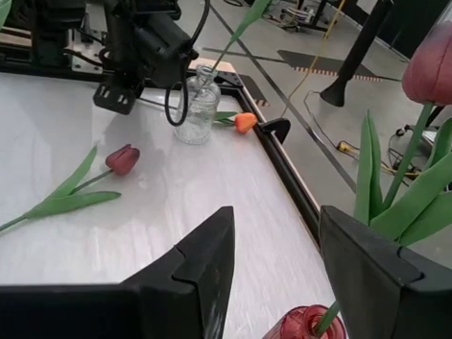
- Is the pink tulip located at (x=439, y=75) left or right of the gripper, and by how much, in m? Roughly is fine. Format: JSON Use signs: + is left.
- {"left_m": -0.09}
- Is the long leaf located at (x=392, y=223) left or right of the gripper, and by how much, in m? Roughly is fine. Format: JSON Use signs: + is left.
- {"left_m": -0.08}
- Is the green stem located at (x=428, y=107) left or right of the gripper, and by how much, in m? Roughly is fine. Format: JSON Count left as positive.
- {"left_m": -0.09}
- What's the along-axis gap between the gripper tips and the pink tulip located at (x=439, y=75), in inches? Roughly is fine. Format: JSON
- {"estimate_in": 3}
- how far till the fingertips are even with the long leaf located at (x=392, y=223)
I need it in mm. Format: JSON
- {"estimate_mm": 68}
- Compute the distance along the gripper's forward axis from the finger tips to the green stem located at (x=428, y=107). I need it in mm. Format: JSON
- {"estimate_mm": 76}
